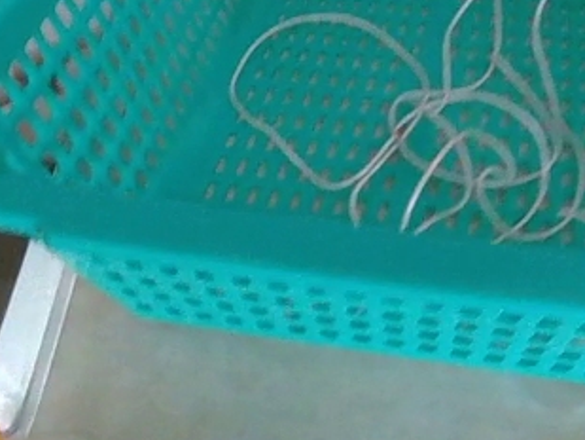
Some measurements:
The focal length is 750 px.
Work out how far point (27, 365) is from point (207, 59).
Options: 83 millimeters | 161 millimeters | 43 millimeters | 22 millimeters
-> 161 millimeters
which one is more distant point (207, 59) or point (27, 365)
Options: point (27, 365) | point (207, 59)
-> point (207, 59)
Which is at a greater distance from the camera, point (194, 184) or point (4, 425)?
Options: point (194, 184) | point (4, 425)
-> point (194, 184)
Which sits in front relative to the camera, point (212, 213) or point (82, 346)?
Options: point (82, 346) | point (212, 213)
-> point (212, 213)
